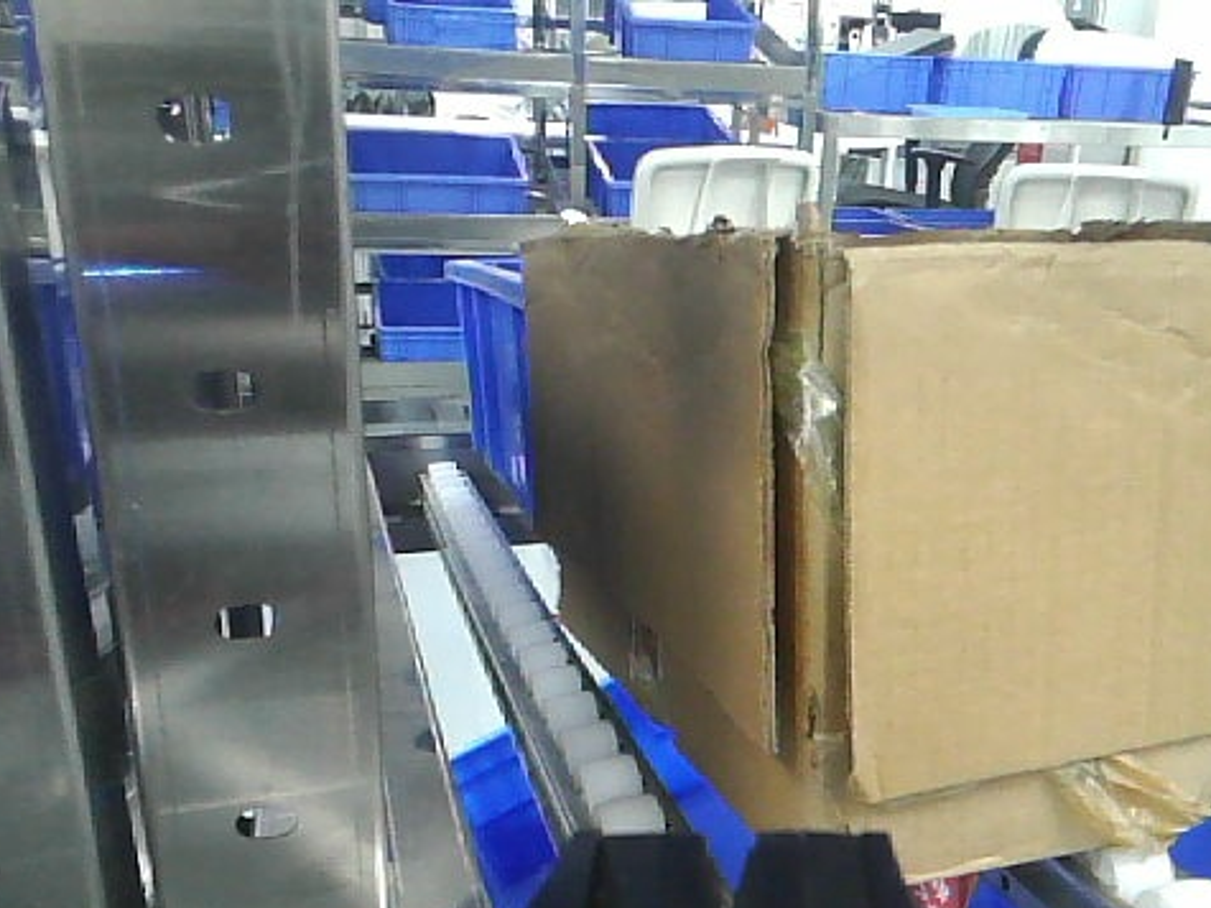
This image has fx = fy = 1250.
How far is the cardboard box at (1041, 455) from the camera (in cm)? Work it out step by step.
Actual span ≈ 18.4 cm
Edges: (1038, 236), (1047, 853)
Span in the image = sqrt((1047 - 1038)^2 + (853 - 236)^2) = 617 px
Depth = focal length * actual span / span in the image = 1250 * 18.4 / 617 = 37.3 cm
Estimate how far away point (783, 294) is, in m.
0.34
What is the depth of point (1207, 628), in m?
0.37
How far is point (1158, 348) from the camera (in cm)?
34.9
